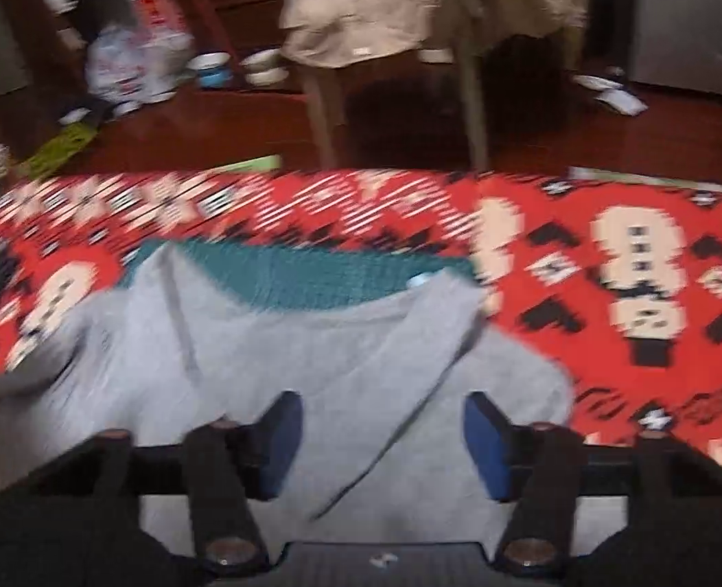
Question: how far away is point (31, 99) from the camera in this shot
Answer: 2255mm, roughly.

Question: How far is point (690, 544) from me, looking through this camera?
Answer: 47mm from the camera.

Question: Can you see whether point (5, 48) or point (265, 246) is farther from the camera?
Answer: That's point (5, 48).

